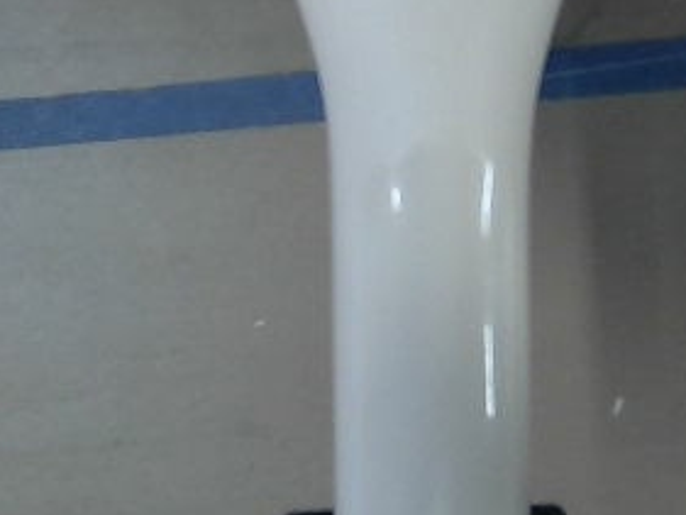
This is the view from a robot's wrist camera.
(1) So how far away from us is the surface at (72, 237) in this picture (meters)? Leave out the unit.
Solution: 0.222
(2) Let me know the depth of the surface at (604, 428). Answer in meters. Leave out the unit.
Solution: 0.240
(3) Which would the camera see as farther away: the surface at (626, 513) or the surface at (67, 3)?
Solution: surface at (626, 513)
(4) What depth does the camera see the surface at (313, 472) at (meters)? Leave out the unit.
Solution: 0.246
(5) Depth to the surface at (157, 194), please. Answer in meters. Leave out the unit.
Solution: 0.217
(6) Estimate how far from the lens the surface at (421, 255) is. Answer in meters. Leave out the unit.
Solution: 0.125
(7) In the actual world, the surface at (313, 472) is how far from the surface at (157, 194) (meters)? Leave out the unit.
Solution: 0.071
